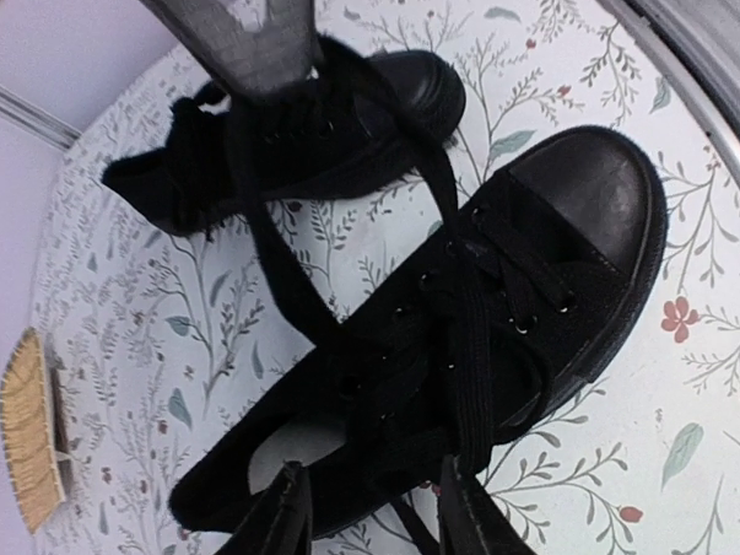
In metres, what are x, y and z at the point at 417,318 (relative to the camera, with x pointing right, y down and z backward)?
(0.017, 0.015, -0.149)

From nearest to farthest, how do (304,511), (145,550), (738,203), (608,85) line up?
(304,511) < (738,203) < (608,85) < (145,550)

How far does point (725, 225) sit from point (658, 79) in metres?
0.091

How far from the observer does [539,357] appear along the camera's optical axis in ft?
0.460

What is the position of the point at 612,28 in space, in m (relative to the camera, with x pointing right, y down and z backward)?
(0.147, -0.150, -0.193)

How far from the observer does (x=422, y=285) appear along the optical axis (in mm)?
157

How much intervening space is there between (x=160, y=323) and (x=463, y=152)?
0.811 feet

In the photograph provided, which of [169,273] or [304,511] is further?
[169,273]

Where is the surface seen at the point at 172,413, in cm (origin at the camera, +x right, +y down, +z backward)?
(-13.9, 9.6, -26.2)

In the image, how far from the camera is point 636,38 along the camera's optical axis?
7.35 inches

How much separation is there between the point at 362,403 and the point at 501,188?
0.097 meters

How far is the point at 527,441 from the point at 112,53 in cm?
67.0

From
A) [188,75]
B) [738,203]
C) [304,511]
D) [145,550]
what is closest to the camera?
[304,511]

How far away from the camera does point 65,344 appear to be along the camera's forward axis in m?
0.368

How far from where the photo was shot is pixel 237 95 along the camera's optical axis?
0.248ft

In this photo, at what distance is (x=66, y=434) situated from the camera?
0.328m

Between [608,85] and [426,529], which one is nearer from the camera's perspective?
[426,529]

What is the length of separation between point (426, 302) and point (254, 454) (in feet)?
0.391

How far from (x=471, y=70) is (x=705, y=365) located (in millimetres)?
206

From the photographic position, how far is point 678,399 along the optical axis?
138mm

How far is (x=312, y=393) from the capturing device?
0.153 metres

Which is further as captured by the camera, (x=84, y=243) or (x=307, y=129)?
(x=84, y=243)

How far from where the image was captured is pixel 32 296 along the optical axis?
0.456 metres
